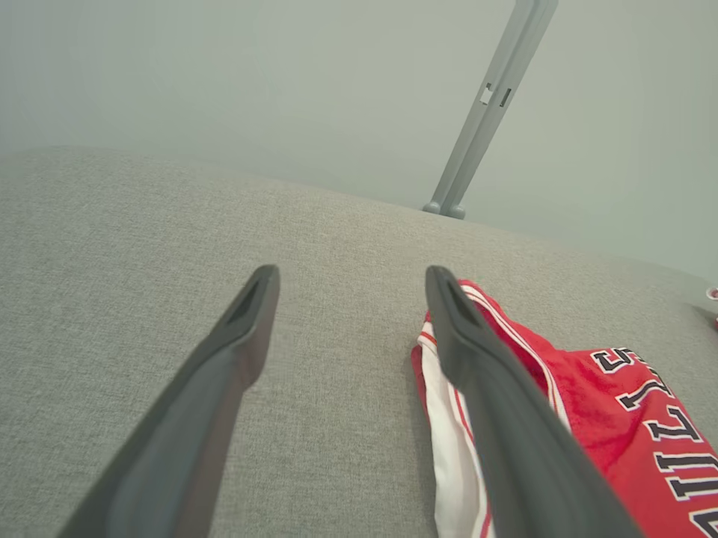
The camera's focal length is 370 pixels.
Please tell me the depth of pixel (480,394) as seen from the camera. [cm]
~7.6 centimeters.
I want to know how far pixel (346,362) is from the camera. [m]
~0.254 meters.
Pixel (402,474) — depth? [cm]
~21.3 centimeters.
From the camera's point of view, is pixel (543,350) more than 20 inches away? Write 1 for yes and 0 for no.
0
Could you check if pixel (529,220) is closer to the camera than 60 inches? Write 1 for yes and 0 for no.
1
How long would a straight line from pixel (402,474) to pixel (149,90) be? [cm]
~68.3 centimeters.
